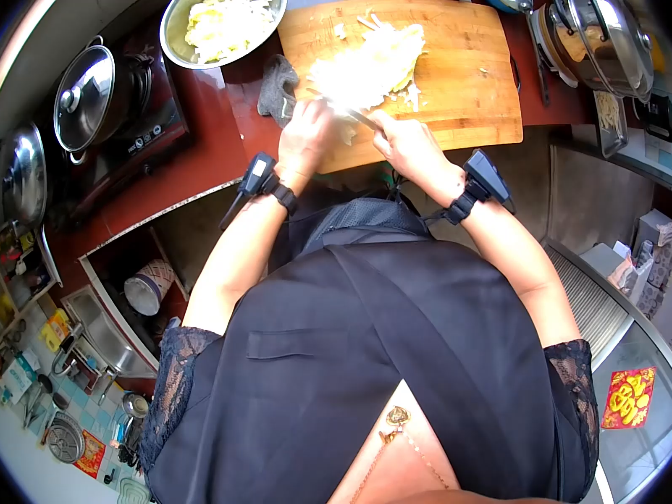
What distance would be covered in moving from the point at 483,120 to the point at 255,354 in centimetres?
59.9

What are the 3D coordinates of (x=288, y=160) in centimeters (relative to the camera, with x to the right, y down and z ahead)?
(-7.6, -14.8, 39.4)

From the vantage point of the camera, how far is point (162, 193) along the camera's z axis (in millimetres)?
593

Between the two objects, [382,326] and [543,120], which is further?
[543,120]

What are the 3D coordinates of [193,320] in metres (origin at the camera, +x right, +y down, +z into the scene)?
(-0.170, 0.082, 0.268)

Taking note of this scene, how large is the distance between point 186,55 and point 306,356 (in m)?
0.56

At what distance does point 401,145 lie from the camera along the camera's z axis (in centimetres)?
32.3

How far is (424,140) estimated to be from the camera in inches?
12.45

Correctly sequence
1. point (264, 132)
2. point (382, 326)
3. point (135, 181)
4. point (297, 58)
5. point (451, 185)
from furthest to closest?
point (135, 181) → point (264, 132) → point (297, 58) → point (451, 185) → point (382, 326)

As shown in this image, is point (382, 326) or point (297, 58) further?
point (297, 58)

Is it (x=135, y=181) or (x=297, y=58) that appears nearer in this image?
(x=297, y=58)

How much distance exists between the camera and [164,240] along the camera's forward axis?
1.34m

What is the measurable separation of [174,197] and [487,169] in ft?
2.35

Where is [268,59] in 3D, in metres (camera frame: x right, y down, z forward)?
(-0.127, -0.360, 0.374)

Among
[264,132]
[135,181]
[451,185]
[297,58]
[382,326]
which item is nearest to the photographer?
[382,326]

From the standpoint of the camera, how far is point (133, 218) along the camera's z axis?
2.004ft

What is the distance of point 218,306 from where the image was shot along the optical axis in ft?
0.90

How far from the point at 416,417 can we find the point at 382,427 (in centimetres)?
2.3

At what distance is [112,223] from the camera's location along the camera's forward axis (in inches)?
23.76

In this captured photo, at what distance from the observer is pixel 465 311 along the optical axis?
0.18m

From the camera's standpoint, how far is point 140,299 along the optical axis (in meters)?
1.11

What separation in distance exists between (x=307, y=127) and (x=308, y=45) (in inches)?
7.64

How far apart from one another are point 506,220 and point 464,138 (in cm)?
27.5
